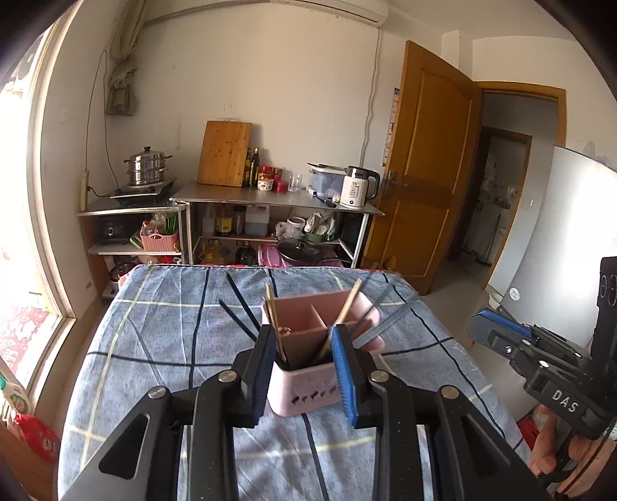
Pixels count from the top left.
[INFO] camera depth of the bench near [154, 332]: 36.3 cm
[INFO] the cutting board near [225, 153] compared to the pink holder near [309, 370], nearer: the pink holder
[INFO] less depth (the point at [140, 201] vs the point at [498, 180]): the point at [140, 201]
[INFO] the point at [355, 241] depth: 153.4 cm
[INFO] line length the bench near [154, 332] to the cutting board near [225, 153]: 131.9 cm
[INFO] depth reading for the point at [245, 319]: 44.2 cm
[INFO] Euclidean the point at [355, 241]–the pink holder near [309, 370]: 136.1 cm
